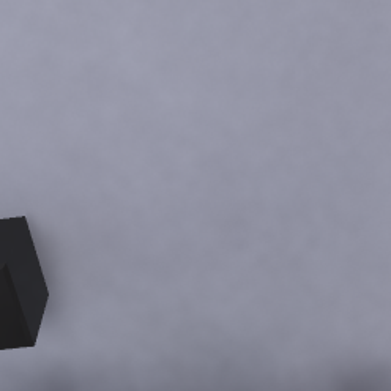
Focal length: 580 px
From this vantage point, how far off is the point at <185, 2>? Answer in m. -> Depth: 0.120 m.
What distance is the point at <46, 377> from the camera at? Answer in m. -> About 0.168 m from the camera.
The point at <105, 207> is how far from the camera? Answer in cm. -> Around 14.2 cm.
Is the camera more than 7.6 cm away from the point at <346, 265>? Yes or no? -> Yes.
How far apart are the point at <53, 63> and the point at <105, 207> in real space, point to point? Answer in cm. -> I'd say 3.7 cm.
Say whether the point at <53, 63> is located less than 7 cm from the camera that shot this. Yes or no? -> No.
